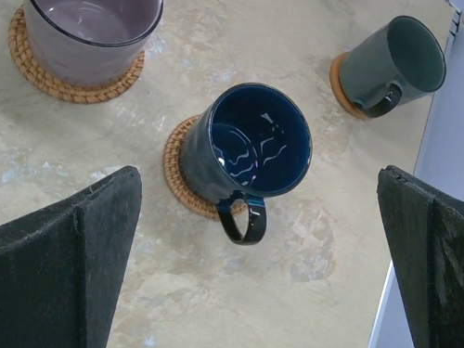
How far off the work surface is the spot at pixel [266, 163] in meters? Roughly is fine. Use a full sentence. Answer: Relative to the work surface, the height of the spot at pixel [266, 163] is 0.04 metres.
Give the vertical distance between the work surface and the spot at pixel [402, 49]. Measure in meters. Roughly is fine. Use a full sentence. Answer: The spot at pixel [402, 49] is 0.07 metres above the work surface.
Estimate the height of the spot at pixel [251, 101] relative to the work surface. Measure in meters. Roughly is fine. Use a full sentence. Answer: Measured up from the work surface, the spot at pixel [251, 101] is at 0.07 metres.
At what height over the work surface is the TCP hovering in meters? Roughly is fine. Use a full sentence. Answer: To bring its tips level with the work surface, the hand must descend 0.21 metres.
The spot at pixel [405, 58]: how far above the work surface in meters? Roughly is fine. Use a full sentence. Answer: Relative to the work surface, the height of the spot at pixel [405, 58] is 0.06 metres.
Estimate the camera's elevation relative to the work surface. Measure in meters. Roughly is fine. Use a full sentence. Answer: The camera is 0.34 metres above the work surface.
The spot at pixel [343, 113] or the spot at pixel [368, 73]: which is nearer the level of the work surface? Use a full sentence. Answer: Of the spot at pixel [343, 113] and the spot at pixel [368, 73], the spot at pixel [343, 113] is lower.
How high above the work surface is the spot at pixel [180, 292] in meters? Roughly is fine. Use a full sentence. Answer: The spot at pixel [180, 292] is 0.00 metres above the work surface.
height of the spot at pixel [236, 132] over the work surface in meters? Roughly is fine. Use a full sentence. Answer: The spot at pixel [236, 132] is 0.02 metres above the work surface.
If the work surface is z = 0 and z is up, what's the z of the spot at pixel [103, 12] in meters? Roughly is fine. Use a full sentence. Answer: Measured up from the work surface, the spot at pixel [103, 12] is at 0.03 metres.
